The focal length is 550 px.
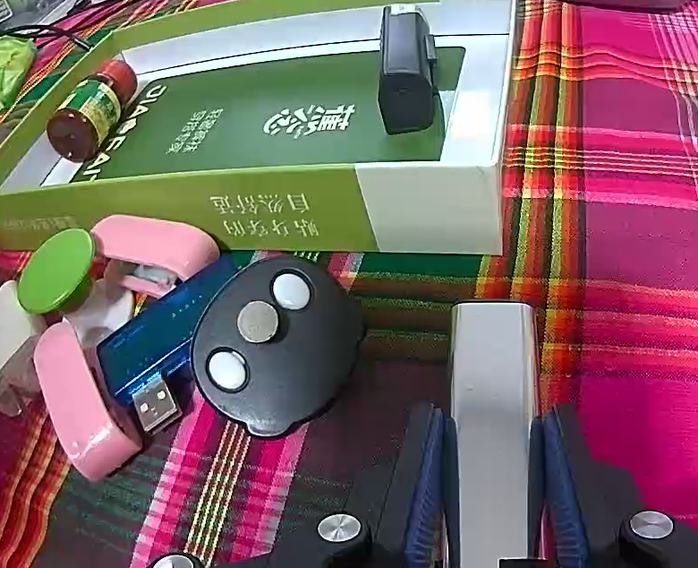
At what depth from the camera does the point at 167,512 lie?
0.438 feet

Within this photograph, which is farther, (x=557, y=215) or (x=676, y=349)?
(x=557, y=215)

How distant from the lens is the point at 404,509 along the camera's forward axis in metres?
0.085

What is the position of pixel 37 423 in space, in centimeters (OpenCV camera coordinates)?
(-11.1, 4.6, 16.5)

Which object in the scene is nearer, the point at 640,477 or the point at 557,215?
the point at 640,477

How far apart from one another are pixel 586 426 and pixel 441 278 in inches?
2.37

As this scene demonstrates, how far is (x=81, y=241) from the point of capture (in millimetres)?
167

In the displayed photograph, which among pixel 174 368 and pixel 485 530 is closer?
pixel 485 530

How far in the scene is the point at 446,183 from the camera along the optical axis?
0.458 ft

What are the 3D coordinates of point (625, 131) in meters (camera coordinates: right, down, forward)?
(0.100, -0.058, 0.180)

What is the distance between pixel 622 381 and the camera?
0.123 metres

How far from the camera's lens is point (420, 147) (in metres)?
0.197

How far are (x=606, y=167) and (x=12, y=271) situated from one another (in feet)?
0.830

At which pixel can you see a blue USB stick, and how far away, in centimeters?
(156, 328), 15.7 centimeters

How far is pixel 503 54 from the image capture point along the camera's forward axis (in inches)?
8.96

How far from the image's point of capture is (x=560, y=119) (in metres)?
0.191

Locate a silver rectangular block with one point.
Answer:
(493, 400)

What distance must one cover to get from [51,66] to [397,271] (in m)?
0.414
